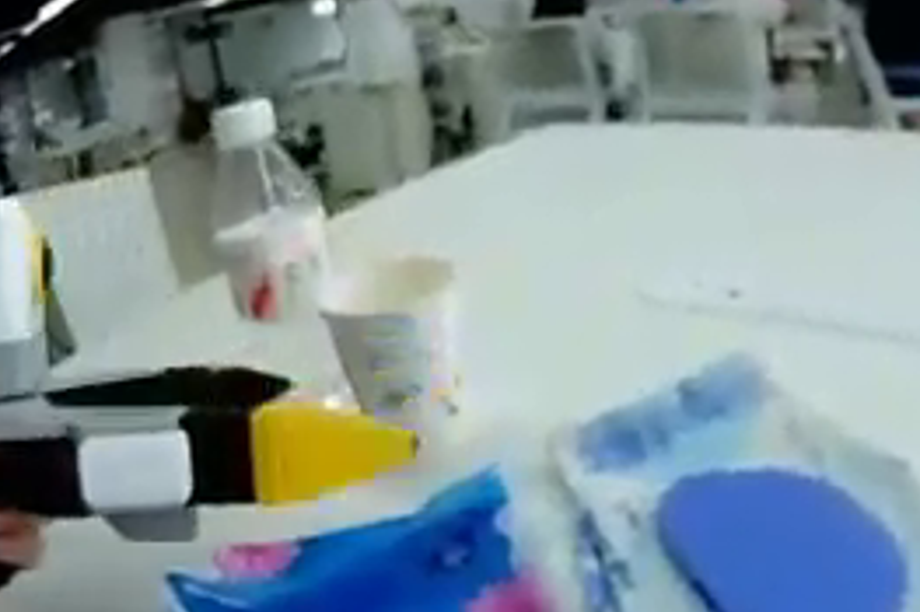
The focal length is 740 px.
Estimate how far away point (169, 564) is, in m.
0.306
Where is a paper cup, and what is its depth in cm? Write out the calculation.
Pixel: (404, 330)
Endpoints: (337, 353), (456, 344)
Size in pixels = sqrt((456 - 337)^2 + (353 - 344)^2) = 119 px
Actual size: about 5.5 cm
Distance = focal length * actual size / size in pixels = 740 * 5.5 / 119 = 34.2 cm
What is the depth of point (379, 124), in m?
3.513
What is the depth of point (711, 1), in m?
2.329
